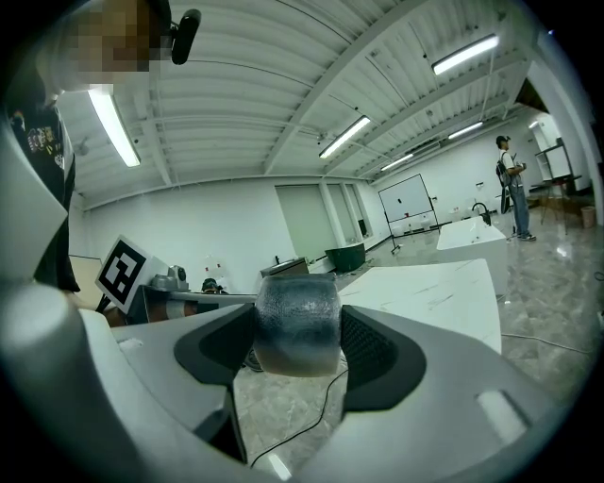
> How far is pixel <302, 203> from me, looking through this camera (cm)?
Roughly 379.7 centimeters.
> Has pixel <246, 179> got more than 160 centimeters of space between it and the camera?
yes
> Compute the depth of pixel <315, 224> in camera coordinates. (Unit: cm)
I'd say 388.8 centimeters.
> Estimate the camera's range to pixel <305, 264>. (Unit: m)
Looks like 2.719 meters.
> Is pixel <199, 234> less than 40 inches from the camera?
no
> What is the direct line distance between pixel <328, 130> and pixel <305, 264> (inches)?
Looks like 103.8 inches.
